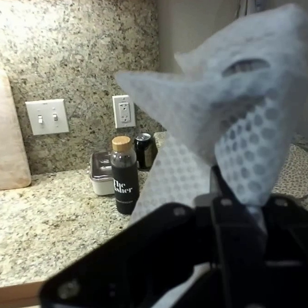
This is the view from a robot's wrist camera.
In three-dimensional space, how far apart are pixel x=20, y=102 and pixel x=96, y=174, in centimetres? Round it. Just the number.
33

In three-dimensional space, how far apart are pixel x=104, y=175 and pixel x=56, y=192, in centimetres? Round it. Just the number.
19

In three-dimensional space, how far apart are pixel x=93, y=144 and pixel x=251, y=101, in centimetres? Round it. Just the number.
111

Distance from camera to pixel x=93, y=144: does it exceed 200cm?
no

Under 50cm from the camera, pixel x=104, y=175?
no

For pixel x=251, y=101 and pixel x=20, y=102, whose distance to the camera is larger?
pixel x=20, y=102

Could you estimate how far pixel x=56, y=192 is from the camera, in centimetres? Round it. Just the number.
113

